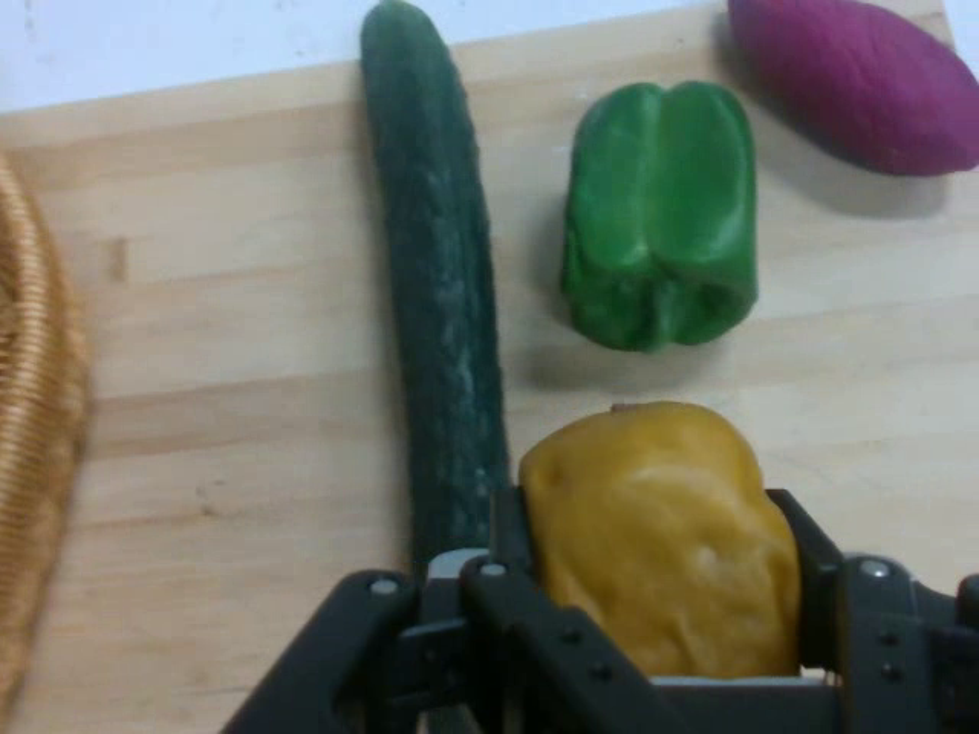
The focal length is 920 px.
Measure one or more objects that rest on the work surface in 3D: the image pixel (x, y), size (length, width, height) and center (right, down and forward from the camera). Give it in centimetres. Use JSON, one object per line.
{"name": "green bell pepper", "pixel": [660, 245], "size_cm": [7.4, 5.9, 6.1], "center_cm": [5.6, -4.8, 31.6]}

